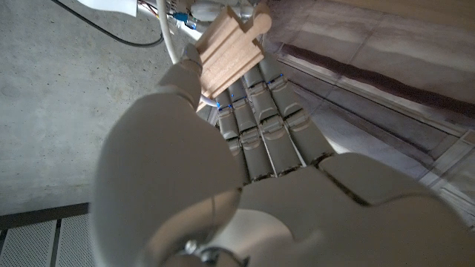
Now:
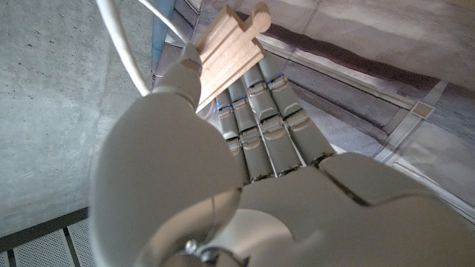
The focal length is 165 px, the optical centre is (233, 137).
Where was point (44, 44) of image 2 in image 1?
[151, 69]
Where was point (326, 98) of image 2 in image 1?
[369, 120]
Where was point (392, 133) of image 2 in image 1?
[439, 158]
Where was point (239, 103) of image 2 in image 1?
moved
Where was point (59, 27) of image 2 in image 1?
[162, 58]
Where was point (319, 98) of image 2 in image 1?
[362, 120]
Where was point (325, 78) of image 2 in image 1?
[369, 103]
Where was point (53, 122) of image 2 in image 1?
hidden
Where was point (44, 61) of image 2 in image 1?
[149, 80]
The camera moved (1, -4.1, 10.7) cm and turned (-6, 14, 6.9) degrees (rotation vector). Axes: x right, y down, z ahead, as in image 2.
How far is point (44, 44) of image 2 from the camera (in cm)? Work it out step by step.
Same point in image 1: (151, 69)
Lens distortion: small, but non-square pixels can throw off triangulation
Estimated depth ~ 58.4 cm
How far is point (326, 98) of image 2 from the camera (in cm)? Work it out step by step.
Same point in image 1: (369, 120)
Lens distortion: small
With the camera's turn undone = (369, 120) rotated by (6, -14, -6.9) degrees = (310, 94)
Shift in x = 310 - 326 = -16 px
Pixels from centre = 310 - 233 = 77 px
Depth = (focal length * move right - pixels from centre * move ahead) / shift = (165 * 1 - 77 * 10.7) / (-16) = (165 - 823.9) / (-16) = -658.9 / (-16) = 41.2 cm
